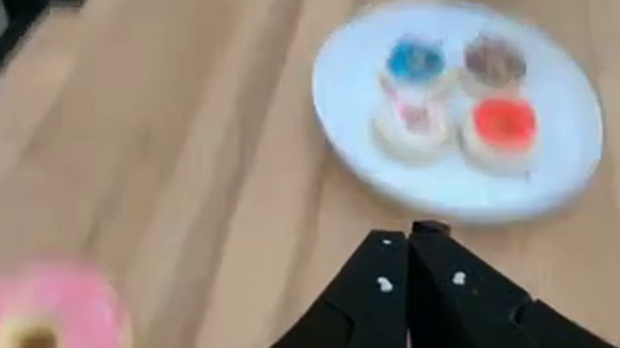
<question>If the white plate seen at (462,194) swapped spots with whatever lies at the centre of the frame, would the centre item head right or left?
(A) right
(B) left</question>
<answer>(A) right</answer>
<question>A card covers exactly one half of the image, right or left. Which half must it be if the donut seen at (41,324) is showing?
(A) left
(B) right</question>
<answer>(B) right</answer>
